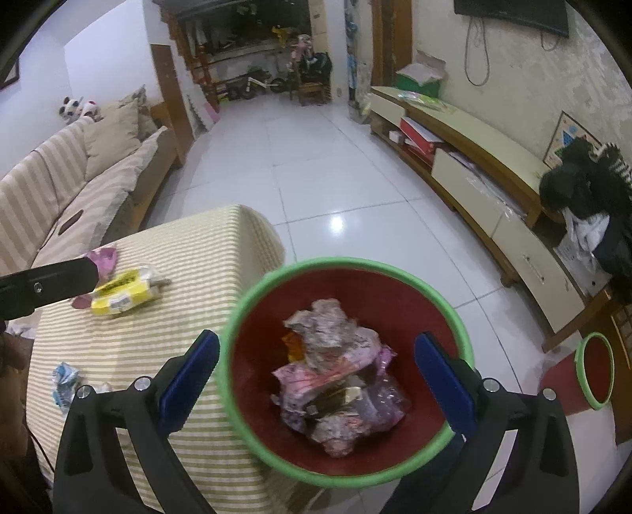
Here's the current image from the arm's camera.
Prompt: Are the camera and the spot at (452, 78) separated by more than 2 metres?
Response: no

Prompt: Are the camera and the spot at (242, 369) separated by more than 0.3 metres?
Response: no

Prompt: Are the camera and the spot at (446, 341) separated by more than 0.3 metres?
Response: no

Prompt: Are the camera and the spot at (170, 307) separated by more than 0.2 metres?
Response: yes

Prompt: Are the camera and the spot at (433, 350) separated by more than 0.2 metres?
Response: no

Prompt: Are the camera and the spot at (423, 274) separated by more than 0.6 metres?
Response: yes

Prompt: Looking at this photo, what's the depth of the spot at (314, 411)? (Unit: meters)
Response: ~0.282 metres

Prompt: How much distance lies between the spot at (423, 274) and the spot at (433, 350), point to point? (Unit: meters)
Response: ~0.829 metres

